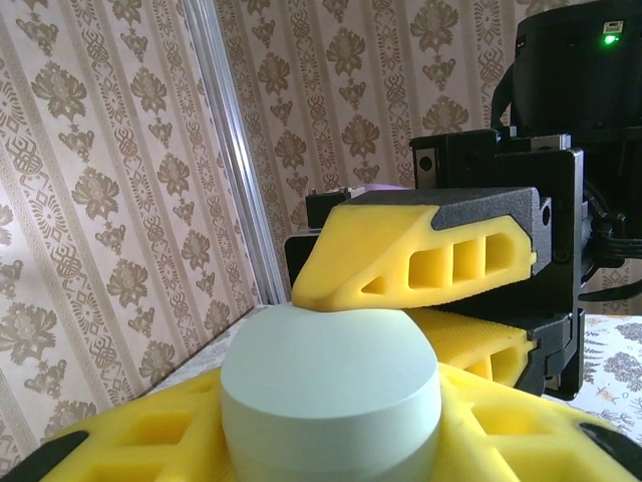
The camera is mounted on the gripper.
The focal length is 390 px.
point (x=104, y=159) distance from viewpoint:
55cm
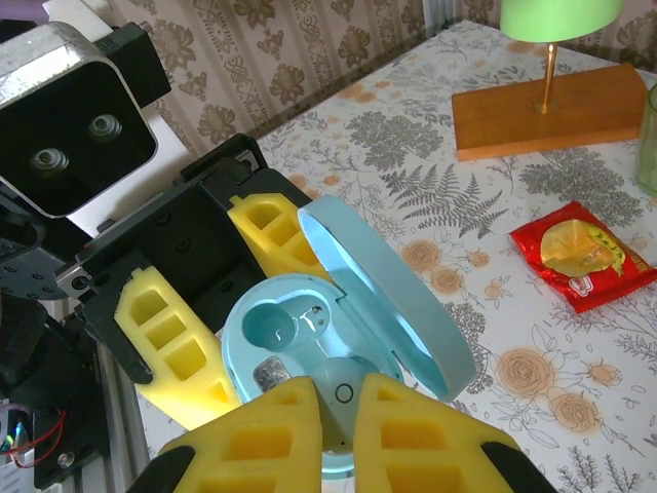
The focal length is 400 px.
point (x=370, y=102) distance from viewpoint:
62cm
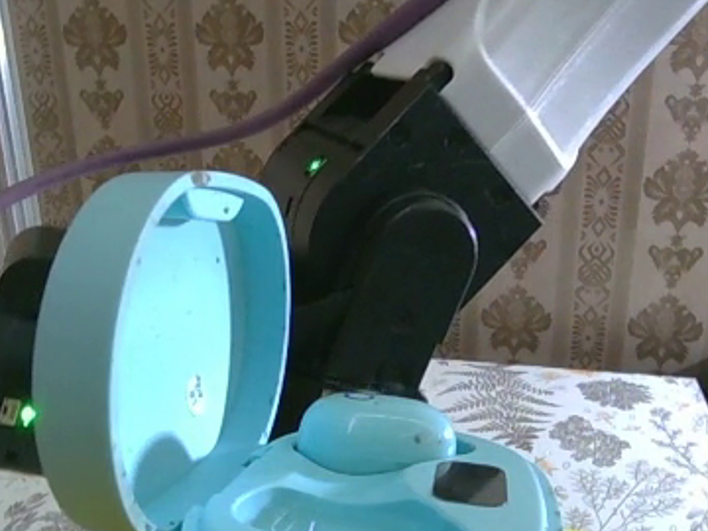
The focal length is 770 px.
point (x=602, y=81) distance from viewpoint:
24cm
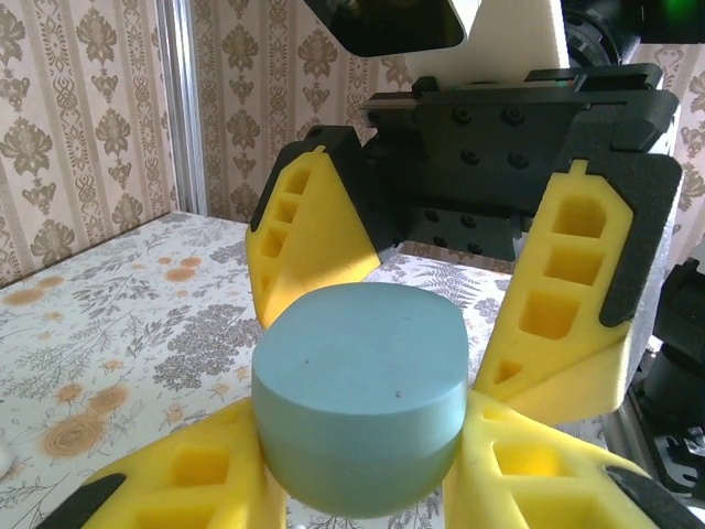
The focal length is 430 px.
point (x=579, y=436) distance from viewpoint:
39cm
